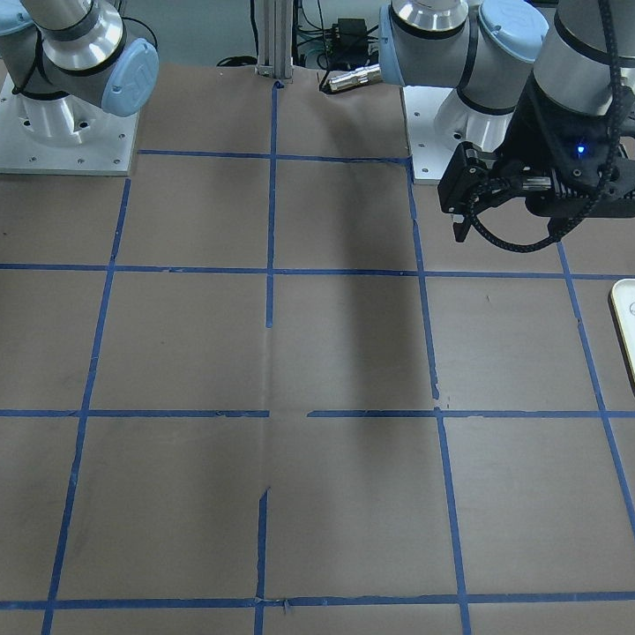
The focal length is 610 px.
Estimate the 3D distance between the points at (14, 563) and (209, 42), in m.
2.026
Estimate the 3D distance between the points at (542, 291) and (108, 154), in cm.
76.3
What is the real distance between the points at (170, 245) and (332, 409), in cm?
37.8
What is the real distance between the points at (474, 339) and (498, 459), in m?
0.187
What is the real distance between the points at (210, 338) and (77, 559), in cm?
33.7
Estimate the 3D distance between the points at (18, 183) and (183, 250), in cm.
32.0
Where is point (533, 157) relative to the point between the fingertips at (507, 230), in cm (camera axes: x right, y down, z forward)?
-1.7, -3.7, -11.8
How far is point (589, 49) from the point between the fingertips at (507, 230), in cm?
21.4
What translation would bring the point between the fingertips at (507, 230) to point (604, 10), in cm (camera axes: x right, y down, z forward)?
-1.2, -9.6, -22.1
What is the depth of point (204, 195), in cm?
103.9
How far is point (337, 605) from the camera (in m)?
0.735
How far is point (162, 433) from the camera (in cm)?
83.2
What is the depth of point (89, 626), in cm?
71.1
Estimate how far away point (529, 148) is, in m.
0.460
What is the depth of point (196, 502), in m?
0.792
